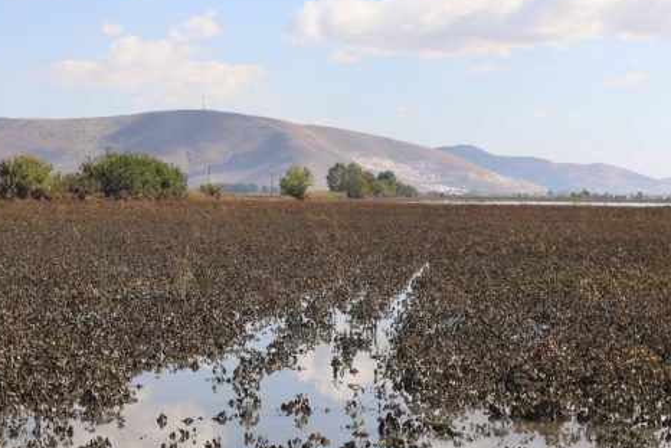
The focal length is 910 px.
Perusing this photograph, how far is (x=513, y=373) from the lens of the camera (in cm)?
1347

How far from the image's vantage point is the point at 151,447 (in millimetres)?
9963

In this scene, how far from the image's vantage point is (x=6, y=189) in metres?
67.6

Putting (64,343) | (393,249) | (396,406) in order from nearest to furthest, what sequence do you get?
(396,406), (64,343), (393,249)

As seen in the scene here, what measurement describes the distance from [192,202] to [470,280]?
5246 cm

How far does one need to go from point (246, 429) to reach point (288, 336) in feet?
20.3

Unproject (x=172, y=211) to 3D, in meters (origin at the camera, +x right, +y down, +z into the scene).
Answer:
(-11.09, -0.80, 61.74)

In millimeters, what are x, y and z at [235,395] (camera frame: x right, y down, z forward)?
(-1408, 2414, 12608)

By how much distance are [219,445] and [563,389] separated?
16.6 feet

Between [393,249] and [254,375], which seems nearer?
[254,375]

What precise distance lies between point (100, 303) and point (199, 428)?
951 cm

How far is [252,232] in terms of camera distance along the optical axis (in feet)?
144

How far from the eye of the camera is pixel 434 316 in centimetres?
1917

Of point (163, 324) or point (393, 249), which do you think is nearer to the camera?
point (163, 324)

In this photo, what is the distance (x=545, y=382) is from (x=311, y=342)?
5177 mm

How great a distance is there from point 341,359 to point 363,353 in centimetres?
73

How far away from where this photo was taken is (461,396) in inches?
488

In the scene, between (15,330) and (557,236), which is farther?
(557,236)

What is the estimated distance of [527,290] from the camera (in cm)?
2292

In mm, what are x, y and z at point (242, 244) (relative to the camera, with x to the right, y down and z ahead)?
(-3786, 861, 37002)

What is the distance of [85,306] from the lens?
19151 millimetres

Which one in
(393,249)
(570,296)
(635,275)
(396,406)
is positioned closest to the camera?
(396,406)

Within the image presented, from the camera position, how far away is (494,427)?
11.1 metres
